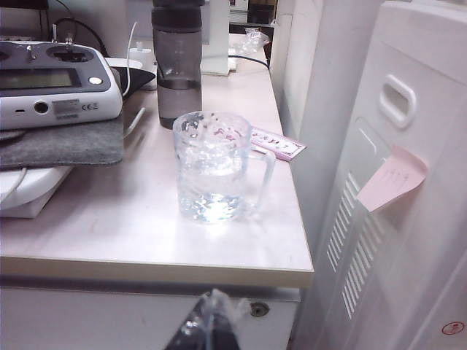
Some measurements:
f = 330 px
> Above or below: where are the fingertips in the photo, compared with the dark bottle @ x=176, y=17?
The fingertips appear below the dark bottle @ x=176, y=17 in the photo.
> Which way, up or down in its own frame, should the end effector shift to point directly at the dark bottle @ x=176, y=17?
It's up.
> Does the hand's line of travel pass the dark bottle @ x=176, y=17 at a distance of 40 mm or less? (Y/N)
N
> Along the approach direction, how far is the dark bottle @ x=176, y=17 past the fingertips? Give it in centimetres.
That'd be 43.0 cm.
